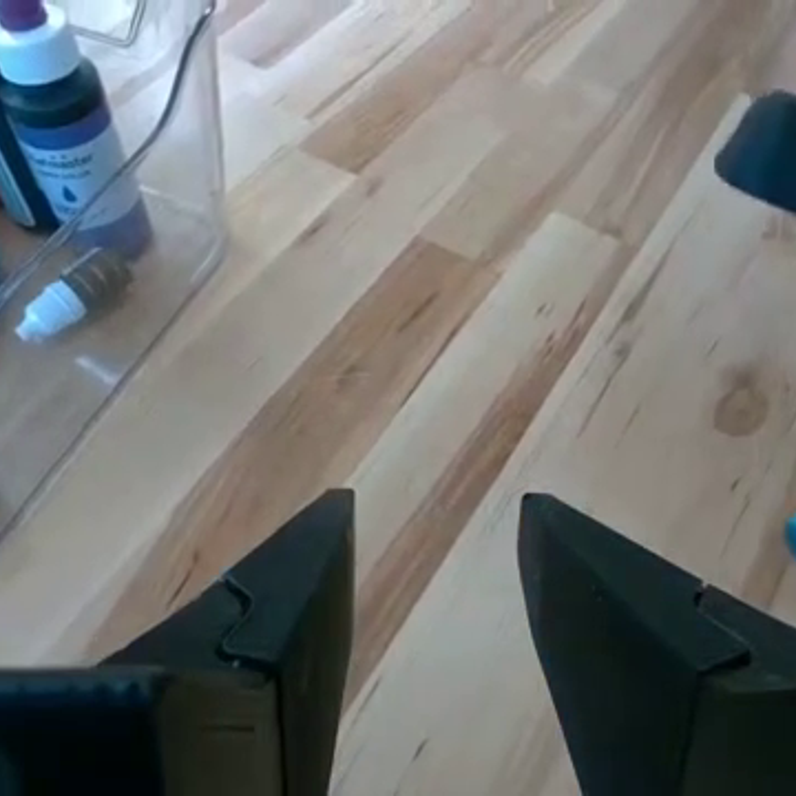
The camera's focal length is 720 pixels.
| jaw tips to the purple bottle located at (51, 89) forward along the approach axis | 167 mm |
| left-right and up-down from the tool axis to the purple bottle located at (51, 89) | left by 124 mm, up by 74 mm |
